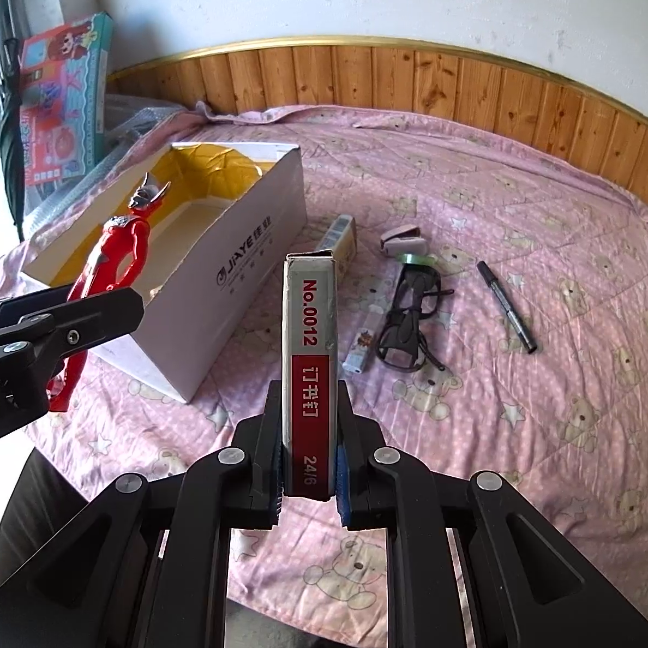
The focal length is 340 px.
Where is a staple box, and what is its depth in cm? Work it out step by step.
Location: (310, 346)
Edges: (281, 374), (338, 375)
Size in the image = sqrt((338 - 281)^2 + (375 - 374)^2) = 57 px
Real size ≈ 1.5 cm
Distance = focal length * real size / size in the image = 340 * 1.5 / 57 = 8.9 cm
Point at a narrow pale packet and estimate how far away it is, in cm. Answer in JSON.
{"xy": [340, 240], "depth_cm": 36.7}
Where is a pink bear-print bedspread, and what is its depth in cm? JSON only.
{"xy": [553, 379], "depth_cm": 27.6}
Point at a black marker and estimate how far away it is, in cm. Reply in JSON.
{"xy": [504, 301], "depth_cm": 33.9}
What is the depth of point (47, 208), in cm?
67.5
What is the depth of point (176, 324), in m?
0.262
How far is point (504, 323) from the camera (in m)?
0.332
